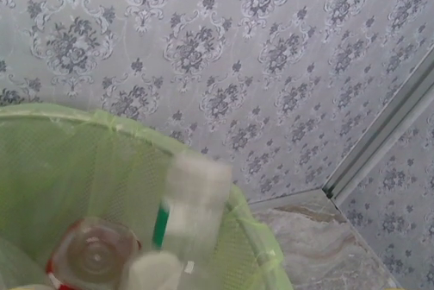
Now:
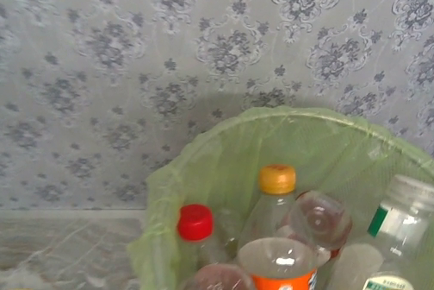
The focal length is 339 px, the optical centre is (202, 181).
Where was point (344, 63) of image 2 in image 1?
[84, 50]
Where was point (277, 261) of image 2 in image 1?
out of view
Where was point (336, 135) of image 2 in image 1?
[73, 136]
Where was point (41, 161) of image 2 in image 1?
out of view
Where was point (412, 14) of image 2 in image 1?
out of view
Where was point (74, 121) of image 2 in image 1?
out of view
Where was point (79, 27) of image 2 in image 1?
out of view
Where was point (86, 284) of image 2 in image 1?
out of view
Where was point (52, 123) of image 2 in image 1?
out of view
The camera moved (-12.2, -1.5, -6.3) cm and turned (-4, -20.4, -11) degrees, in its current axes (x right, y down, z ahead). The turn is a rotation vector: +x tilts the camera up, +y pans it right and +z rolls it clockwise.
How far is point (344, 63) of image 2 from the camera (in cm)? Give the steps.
Same point in image 1: (84, 50)
Lens distortion: small
With the camera's turn undone = (84, 50) rotated by (4, 20.4, 11) degrees = (235, 20)
Shift in x = 235 − 344 = -109 px
Pixels from centre = 235 − 202 = 33 px
Depth = (focal length × move right − pixels from centre × move ahead) ÷ shift = (339 × (-12.2) − 33 × (-6.3)) ÷ (-109) = (-4135.8 − (-207.9)) ÷ (-109) = -3927.9 ÷ (-109) = 36.0 cm
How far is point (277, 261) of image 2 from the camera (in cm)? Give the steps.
Same point in image 1: out of view, so can't triangulate
Depth by eye ≈ 28.1 cm
